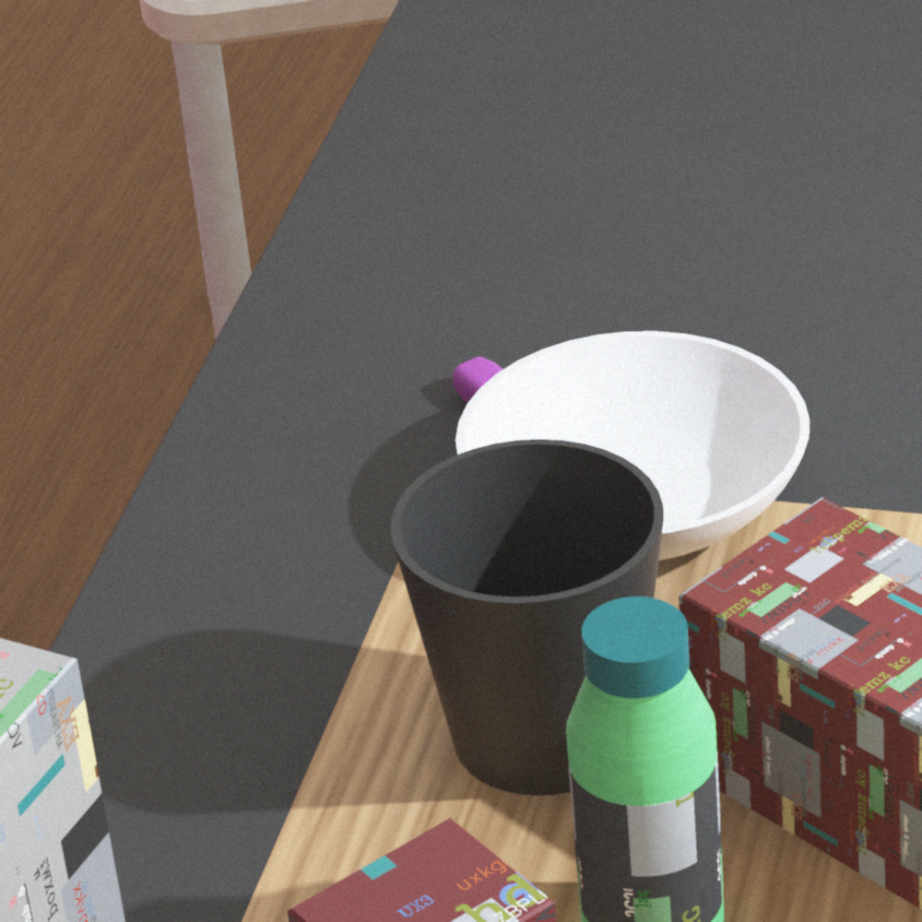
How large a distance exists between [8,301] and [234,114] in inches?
12.18

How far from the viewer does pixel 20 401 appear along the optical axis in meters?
2.553

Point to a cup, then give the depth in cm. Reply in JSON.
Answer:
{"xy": [514, 549], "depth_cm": 112.8}

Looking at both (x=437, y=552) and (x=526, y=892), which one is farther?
(x=437, y=552)

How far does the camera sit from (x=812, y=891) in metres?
1.061

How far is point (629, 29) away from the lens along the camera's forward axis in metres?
1.510

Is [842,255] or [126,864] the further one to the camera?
[842,255]

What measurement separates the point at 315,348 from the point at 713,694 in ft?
0.998

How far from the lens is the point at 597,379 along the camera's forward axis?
1.257 meters

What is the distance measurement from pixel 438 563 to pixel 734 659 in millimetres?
108

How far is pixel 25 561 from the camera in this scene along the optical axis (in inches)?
94.21

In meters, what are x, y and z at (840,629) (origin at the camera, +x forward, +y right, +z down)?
(1.047, 0.114, 0.051)

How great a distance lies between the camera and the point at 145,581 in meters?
1.215

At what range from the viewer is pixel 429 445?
1.268 metres

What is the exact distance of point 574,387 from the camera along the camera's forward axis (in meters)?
1.255

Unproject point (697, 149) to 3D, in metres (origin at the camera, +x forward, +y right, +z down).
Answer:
(1.424, 0.097, -0.128)

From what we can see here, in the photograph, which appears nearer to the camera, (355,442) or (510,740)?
(510,740)

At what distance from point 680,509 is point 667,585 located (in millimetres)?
39
